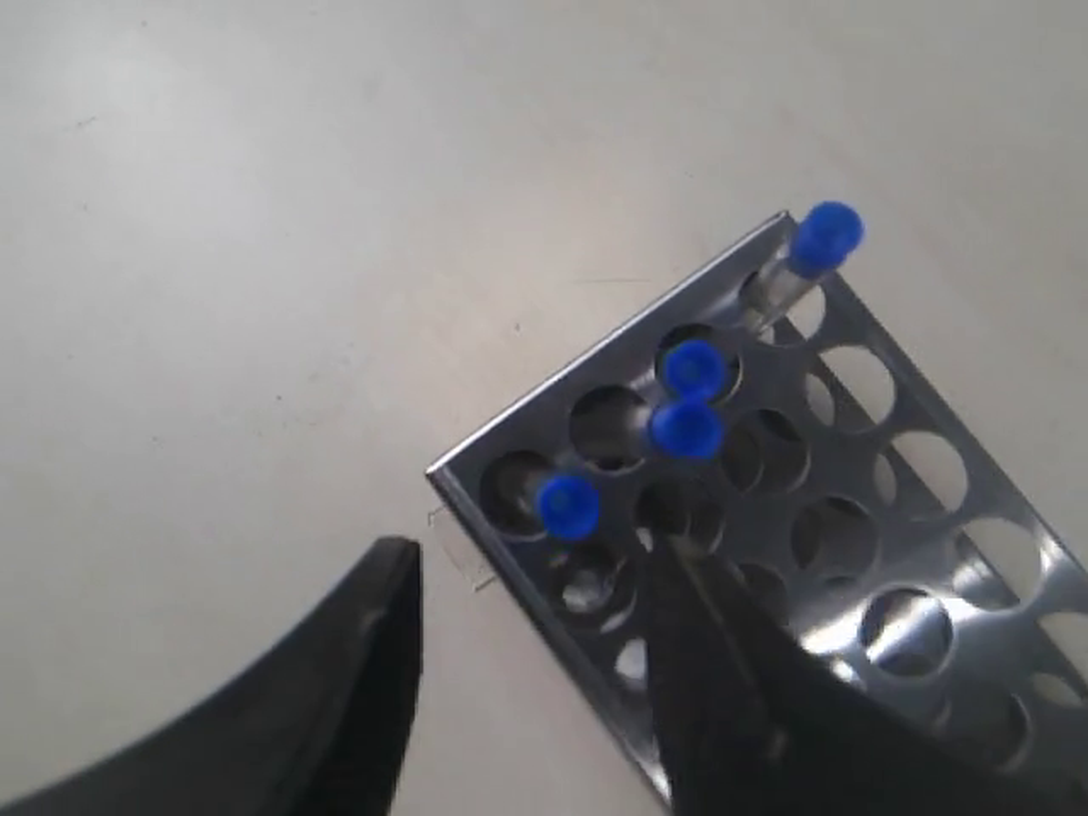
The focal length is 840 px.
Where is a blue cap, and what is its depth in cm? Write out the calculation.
Position in the image: (833, 230)
Edge pixels: (794, 269), (853, 210)
Size in the image = √((853 − 794)² + (269 − 210)²) = 83 px
True size ≈ 1.6 cm
Distance from the camera = focal length × true size / size in the image = 840 × 1.6 / 83 = 16.2 cm
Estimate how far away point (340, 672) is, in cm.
8.0
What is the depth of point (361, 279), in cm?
28.0
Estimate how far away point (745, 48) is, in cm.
29.7
